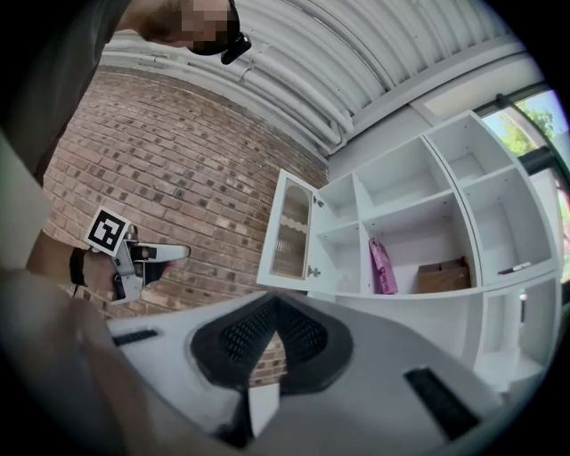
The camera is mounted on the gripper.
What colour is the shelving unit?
The shelving unit is white.
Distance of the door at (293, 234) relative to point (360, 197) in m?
0.393
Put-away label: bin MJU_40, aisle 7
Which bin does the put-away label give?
Bin MJU_40
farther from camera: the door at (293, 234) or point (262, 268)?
door at (293, 234)
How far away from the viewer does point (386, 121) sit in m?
0.865
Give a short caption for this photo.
Gripper's view of an open cabinet
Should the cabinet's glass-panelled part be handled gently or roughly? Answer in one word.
Gently
